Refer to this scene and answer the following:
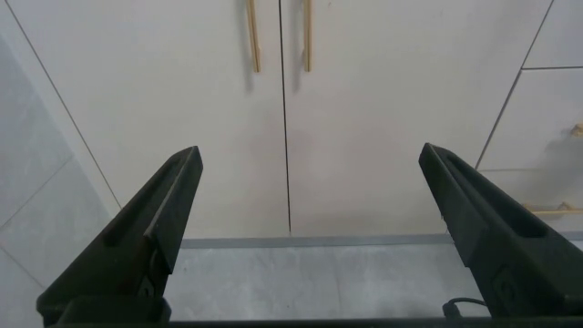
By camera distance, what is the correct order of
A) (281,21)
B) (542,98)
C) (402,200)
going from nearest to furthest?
(281,21) → (542,98) → (402,200)

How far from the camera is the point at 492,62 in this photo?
0.482m

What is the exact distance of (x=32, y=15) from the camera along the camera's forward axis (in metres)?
0.443

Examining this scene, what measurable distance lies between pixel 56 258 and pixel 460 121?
2.674 ft

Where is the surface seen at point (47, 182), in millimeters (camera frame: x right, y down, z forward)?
(-448, 22, 541)

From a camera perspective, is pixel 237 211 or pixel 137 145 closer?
pixel 137 145

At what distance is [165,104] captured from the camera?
1.751 ft

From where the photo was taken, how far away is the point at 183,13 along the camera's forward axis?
440 millimetres

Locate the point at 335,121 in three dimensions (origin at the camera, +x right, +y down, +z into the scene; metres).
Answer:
(0.088, -0.092, 0.558)

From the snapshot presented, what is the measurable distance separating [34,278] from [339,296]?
2.108 ft

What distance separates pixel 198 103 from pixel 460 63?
458mm

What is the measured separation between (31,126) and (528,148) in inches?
37.42

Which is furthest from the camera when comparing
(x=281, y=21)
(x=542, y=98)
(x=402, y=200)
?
(x=402, y=200)

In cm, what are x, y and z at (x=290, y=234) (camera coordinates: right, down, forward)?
(0.3, 16.7, 77.1)

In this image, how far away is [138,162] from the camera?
61.5 cm

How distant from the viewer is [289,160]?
61.6cm

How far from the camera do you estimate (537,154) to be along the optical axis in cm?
60.3

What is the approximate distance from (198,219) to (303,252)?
32.3 centimetres

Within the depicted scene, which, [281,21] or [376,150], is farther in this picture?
[376,150]

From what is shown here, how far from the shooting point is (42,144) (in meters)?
0.531

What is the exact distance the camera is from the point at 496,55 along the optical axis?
47.5cm

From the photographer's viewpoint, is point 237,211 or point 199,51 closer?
point 199,51

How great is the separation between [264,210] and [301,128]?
0.239m
